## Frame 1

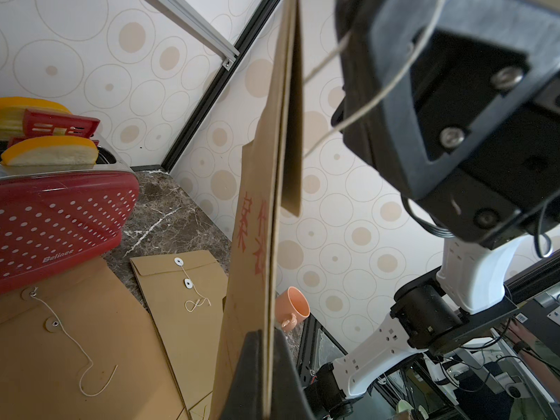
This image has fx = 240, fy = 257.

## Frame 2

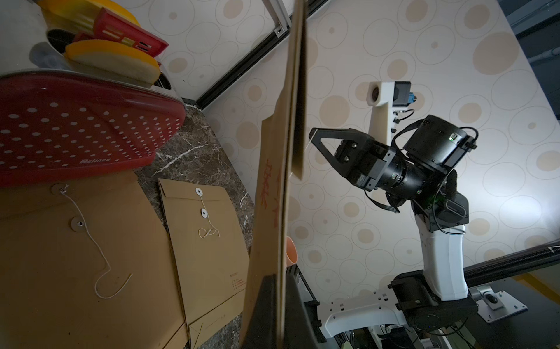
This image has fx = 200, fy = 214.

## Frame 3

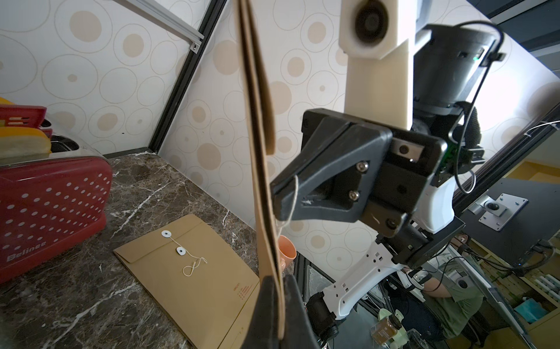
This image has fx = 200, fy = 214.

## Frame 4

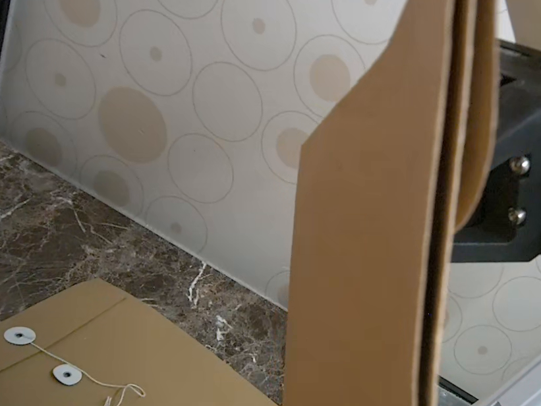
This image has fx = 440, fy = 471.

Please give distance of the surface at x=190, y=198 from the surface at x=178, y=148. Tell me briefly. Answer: Around 3.0 inches.
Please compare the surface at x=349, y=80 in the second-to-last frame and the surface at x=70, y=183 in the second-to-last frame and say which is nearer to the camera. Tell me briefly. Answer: It's the surface at x=349, y=80 in the second-to-last frame.
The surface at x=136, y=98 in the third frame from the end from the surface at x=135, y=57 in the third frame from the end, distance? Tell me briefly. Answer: The distance is about 1.9 inches.
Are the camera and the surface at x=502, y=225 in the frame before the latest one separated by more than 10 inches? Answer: yes
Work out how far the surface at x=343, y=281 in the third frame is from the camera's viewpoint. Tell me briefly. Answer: It's roughly 19.1 inches from the lens.
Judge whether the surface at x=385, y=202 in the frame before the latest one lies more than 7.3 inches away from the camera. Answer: no
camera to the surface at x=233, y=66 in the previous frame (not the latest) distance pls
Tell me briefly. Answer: The depth is 27.8 inches.
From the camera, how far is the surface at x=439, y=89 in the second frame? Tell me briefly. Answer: 24.4 inches.
